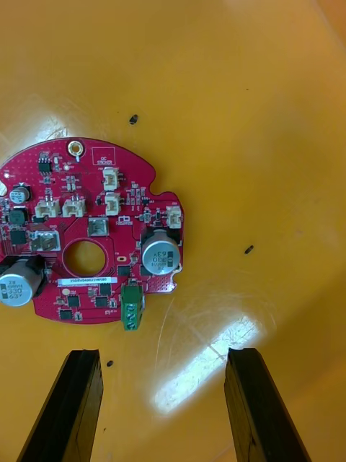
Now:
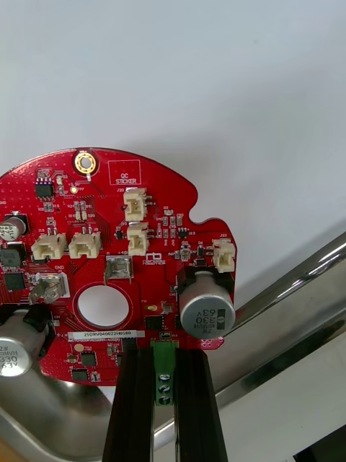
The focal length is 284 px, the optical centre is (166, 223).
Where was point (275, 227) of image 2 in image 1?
out of view
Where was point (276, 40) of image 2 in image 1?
out of view
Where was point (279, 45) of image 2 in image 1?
out of view
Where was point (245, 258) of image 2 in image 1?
out of view
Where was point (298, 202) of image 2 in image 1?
out of view
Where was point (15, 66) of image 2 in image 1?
out of view
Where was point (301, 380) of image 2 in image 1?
out of view
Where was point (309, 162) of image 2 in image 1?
out of view
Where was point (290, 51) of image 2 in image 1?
out of view
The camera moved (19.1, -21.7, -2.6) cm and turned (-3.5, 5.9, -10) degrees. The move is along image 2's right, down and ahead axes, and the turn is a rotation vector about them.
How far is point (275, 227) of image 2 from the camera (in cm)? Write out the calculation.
Match in image 1: out of view, so can't triangulate
Depth ≈ 15.0 cm
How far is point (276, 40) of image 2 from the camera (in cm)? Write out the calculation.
Match in image 1: out of view, so can't triangulate
Depth ≈ 12.5 cm
